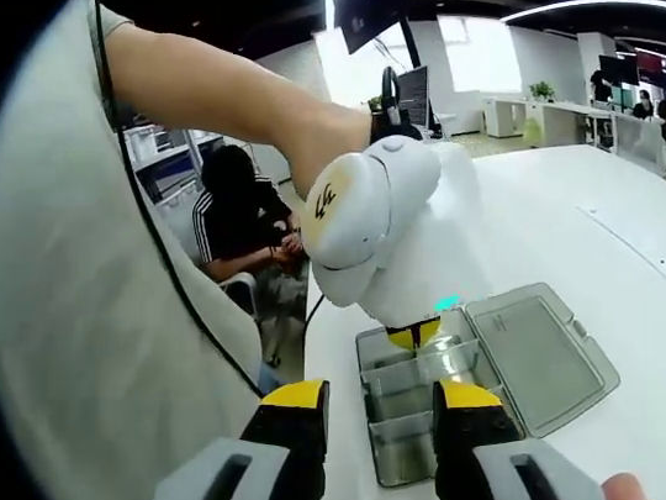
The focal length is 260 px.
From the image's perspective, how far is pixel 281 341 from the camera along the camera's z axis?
4.381 ft

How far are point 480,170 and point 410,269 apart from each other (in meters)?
0.745

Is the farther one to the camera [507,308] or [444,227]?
[507,308]

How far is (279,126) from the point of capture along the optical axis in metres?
0.157

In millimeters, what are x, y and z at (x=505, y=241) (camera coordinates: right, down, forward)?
(287, -19, 369)

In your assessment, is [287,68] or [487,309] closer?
[487,309]

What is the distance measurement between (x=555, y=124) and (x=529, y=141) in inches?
21.48

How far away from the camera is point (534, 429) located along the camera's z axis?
120mm

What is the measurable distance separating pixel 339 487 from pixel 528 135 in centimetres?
435.1

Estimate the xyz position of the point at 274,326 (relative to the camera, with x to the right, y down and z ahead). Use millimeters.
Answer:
(-345, 431, 1429)

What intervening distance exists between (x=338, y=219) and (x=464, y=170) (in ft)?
0.201

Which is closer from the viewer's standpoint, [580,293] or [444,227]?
[444,227]

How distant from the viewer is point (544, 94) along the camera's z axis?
8.141 ft

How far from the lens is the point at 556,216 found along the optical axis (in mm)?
370

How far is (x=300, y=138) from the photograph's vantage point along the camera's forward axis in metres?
0.149

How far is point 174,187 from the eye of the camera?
1979mm

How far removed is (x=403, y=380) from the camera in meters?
0.226

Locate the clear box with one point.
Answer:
[432,410]
